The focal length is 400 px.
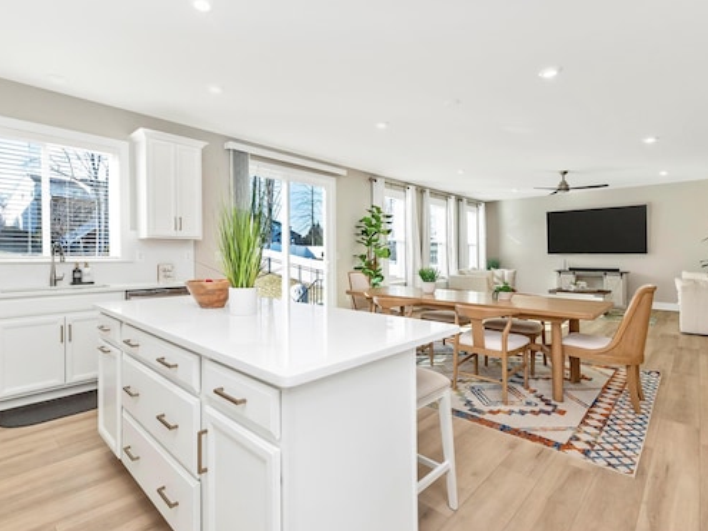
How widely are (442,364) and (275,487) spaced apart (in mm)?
3381

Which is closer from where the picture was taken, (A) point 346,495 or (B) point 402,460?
(A) point 346,495

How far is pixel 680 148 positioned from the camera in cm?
554

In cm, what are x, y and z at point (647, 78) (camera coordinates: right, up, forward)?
(225, 146, 327)

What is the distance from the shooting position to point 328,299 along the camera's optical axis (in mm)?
6172

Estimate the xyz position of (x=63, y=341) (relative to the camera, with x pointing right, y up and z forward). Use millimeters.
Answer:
(-2265, -587, 2930)

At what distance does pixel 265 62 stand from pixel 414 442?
8.56 ft

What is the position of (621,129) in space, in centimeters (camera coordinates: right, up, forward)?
(291, 151, 464)

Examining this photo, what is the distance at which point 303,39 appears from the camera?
97.7 inches

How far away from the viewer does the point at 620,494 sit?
2.09 m

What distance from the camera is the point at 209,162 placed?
4.33 m

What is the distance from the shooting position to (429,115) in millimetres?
4026

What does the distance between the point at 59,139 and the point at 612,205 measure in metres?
9.92

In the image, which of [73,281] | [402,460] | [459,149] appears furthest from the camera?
[459,149]

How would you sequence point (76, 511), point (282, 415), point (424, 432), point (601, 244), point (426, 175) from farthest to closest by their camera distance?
point (601, 244)
point (426, 175)
point (424, 432)
point (76, 511)
point (282, 415)

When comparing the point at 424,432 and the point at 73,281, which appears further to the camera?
the point at 73,281

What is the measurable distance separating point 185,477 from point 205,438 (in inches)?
9.4

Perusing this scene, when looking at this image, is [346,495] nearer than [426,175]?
Yes

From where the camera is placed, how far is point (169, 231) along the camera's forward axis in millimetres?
3748

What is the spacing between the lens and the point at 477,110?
12.8 ft

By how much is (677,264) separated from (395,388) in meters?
9.33

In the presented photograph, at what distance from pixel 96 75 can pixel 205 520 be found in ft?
10.5

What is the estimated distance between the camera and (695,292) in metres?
5.86
